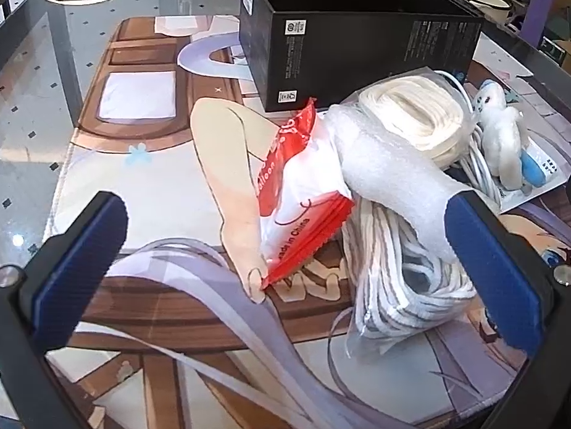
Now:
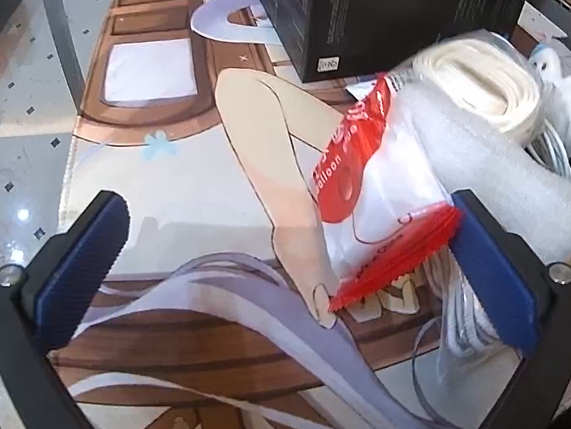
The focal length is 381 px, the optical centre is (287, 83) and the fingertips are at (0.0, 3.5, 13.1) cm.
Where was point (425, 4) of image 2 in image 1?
[375, 45]
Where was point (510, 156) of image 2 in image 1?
[419, 167]
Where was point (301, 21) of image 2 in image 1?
[264, 59]
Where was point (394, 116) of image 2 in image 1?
[319, 132]
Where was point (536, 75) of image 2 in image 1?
[468, 105]
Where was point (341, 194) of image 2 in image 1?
[272, 192]
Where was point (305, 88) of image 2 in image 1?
[267, 116]
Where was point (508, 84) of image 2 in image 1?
[437, 112]
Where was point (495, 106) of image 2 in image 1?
[421, 130]
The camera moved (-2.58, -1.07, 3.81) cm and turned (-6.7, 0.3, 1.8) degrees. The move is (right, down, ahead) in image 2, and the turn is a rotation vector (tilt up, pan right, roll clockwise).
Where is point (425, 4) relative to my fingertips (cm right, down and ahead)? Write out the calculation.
Same point in image 1: (375, 45)
Lens distortion: too large to triangulate
Depth ~ 21.3 cm
Right of the camera ~ 8.2 cm
Down from the camera ~ -4.7 cm
From the fingertips = (right, down, depth) - fingertips = (8.2, -4.7, 21.3) - (0.0, 3.5, 13.1) = (8.2, -8.2, 8.2) cm
Between the fingers? no
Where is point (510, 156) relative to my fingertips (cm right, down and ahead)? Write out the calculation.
Same point in image 1: (419, 167)
Lens distortion: too large to triangulate
Depth ~ 11.6 cm
Right of the camera ~ 7.9 cm
Down from the camera ~ 2.5 cm
From the fingertips = (right, down, depth) - fingertips = (7.9, 2.5, 11.6) - (0.0, 3.5, 13.1) = (7.9, -1.0, -1.5) cm
Between the fingers? no
